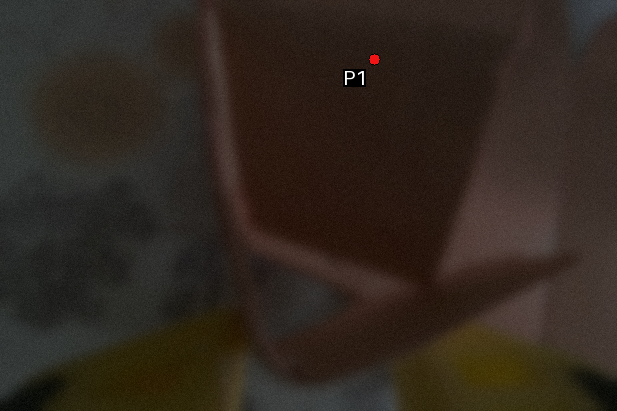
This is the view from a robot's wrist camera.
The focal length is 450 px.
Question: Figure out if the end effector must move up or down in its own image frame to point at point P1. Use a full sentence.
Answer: In the wrist camera image, pointing straight at point P1 requires the gripper to move up.

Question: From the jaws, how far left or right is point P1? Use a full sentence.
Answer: For the fingers to line up with point P1, the hand should shift 6 millimetres to the right.

